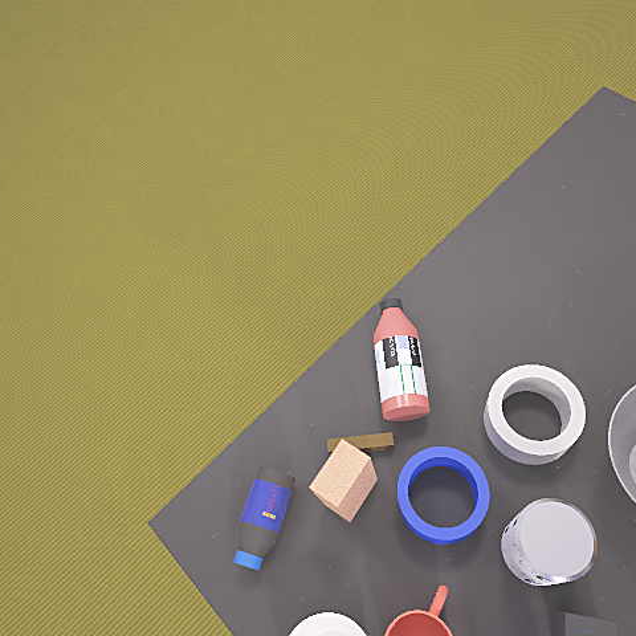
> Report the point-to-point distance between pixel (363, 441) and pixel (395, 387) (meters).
0.078
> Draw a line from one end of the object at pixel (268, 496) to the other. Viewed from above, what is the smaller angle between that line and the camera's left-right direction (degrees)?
72
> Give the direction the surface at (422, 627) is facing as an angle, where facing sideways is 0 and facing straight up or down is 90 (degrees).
90
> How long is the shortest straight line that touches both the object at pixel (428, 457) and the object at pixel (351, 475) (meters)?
0.028
